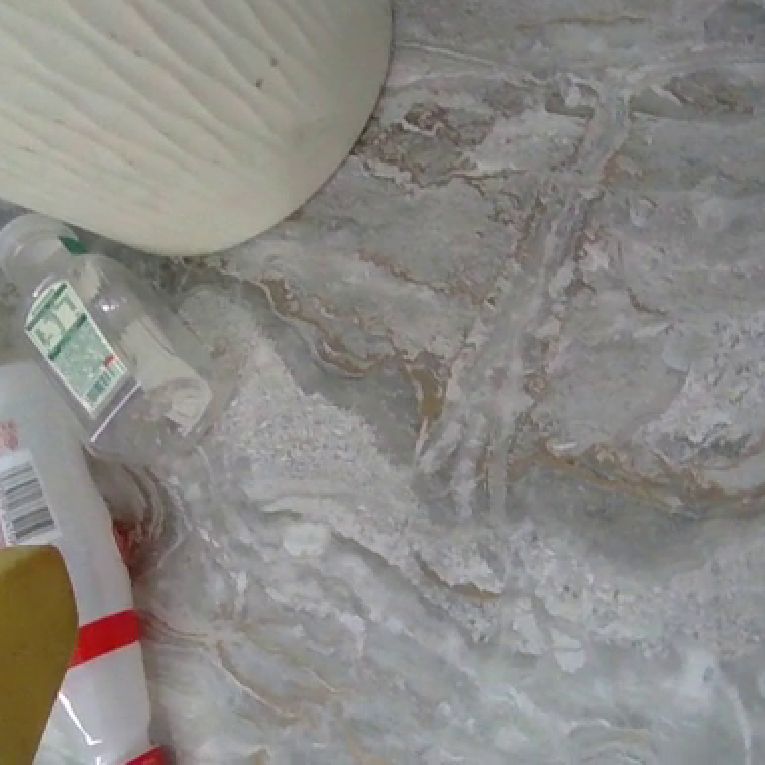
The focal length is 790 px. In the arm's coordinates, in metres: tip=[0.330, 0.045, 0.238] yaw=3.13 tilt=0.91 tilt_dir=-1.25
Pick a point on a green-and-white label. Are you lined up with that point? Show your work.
Green-and-white label: at (63, 332)
Going straight down, the gripper lands at: (699, 598)
Error right in the image: about -0.264 m
Error up in the image: about 0.121 m
Image right, in the arm's axes = (cos(yaw), sin(yaw)) = (cos(3.13), sin(3.13)) = (-1.000, 0.012)
Image up, in the arm's axes = (-sin(yaw), cos(yaw)) = (-0.012, -1.000)
Move = error right * image right + error up * image up = -0.264 * (-1.000, 0.012) + 0.121 * (-0.012, -1.000) = (0.263, -0.124) m
Target = tip + move = (0.330, 0.045) + (0.263, -0.124) = (0.593, -0.079) m
Distance to move = sqrt(0.263^2 + (-0.124)^2) = 0.291 m
Lined up (within 0.02 m)? 0.291 >= 0.02, so no
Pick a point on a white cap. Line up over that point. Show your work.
White cap: at (33, 251)
Going straight down, the gripper lands at: (699, 598)
Error right in the image: about -0.312 m
Error up in the image: about 0.177 m
Image right, in the arm's axes = (cos(yaw), sin(yaw)) = (cos(3.13), sin(3.13)) = (-1.000, 0.012)
Image up, in the arm's axes = (-sin(yaw), cos(yaw)) = (-0.012, -1.000)
Move = error right * image right + error up * image up = -0.312 * (-1.000, 0.012) + 0.177 * (-0.012, -1.000) = (0.310, -0.181) m
Target = tip + move = (0.330, 0.045) + (0.310, -0.181) = (0.640, -0.136) m
Distance to move = sqrt(0.310^2 + (-0.181)^2) = 0.359 m
Lined up before moving (within 0.02 m)? 0.359 >= 0.02, so no
